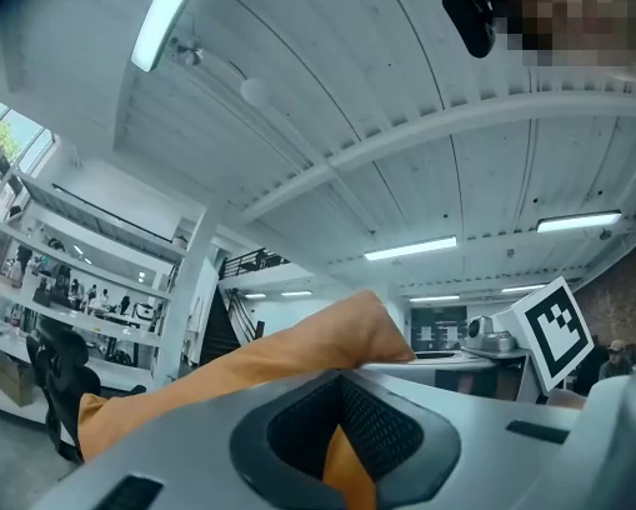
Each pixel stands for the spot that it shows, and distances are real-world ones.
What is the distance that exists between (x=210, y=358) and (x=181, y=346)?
267.8cm

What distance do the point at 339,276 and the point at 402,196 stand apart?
268.8 cm

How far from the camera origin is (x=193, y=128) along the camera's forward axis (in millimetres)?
1554

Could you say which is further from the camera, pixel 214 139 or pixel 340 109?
pixel 214 139

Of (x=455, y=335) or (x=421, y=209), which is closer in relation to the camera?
(x=421, y=209)

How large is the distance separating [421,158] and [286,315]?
5.280m

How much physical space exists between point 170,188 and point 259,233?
4.603 feet

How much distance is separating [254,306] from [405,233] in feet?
18.941

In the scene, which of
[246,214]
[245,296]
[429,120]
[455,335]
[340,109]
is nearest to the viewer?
[429,120]

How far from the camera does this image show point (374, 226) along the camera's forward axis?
266.9 cm

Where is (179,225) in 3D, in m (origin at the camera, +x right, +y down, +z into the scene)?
(-5.679, -1.299, 6.945)

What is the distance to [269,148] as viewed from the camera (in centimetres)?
176.2

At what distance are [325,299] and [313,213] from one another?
10.087 ft

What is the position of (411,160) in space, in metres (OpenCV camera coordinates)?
(0.879, -0.932, 1.615)

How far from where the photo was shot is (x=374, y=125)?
55.22 inches

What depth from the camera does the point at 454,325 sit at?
182.45 inches

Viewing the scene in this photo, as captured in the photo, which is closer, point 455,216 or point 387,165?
point 387,165

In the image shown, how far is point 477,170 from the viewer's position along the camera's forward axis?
1.469 m

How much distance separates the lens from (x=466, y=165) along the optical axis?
1.470 meters

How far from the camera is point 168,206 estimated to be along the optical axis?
637.7 cm

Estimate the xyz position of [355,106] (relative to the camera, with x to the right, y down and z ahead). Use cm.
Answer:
(26.9, -117.8, 129.0)

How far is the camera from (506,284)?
317.0 centimetres

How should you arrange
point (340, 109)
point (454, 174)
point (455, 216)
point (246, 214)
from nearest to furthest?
point (340, 109), point (454, 174), point (455, 216), point (246, 214)
